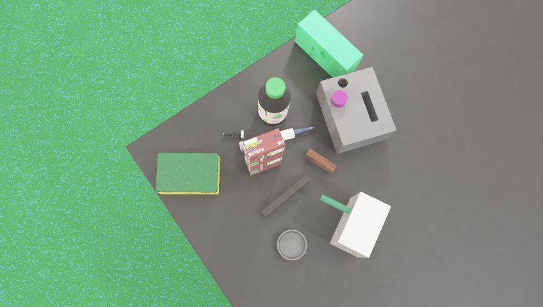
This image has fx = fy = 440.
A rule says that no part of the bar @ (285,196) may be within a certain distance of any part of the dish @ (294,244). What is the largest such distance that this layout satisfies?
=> About 38 mm.
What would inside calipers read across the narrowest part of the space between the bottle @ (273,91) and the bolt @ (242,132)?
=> About 37 mm.
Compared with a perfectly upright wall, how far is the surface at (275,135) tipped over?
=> About 90 degrees.
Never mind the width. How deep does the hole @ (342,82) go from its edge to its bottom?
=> About 27 mm.
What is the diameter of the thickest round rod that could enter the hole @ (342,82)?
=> About 17 mm.
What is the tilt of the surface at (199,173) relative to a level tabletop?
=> About 0 degrees.
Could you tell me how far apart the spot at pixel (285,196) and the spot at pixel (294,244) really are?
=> About 82 mm.
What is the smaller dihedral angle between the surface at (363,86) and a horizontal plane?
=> About 0 degrees.
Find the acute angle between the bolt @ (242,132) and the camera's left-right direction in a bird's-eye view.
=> About 0 degrees.
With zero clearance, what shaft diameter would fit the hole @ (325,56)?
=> About 23 mm.
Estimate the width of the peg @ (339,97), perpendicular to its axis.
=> About 26 mm.
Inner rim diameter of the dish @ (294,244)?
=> About 46 mm.
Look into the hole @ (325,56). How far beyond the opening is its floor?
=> About 6 mm.
